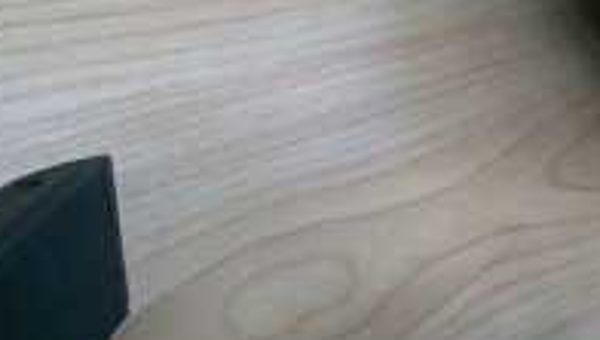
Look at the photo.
what is distance of the spot at [200, 200] to the camera
Roughly is fine. Write numbers in words.
Twelve centimetres
Less than 28 centimetres from the camera: is that where the spot at [466, 301] is?
Yes
Compute the depth of the spot at [19, 78] in camera coordinates. Roughly is fine. Write numbers in words.
Twelve centimetres
Estimate the camera's range to the spot at [417, 32]. Roughly is fine. Write numbers in words.
Fifteen centimetres
the depth at the spot at [280, 124]? Roughly is fine. Write numbers in words.
Thirteen centimetres
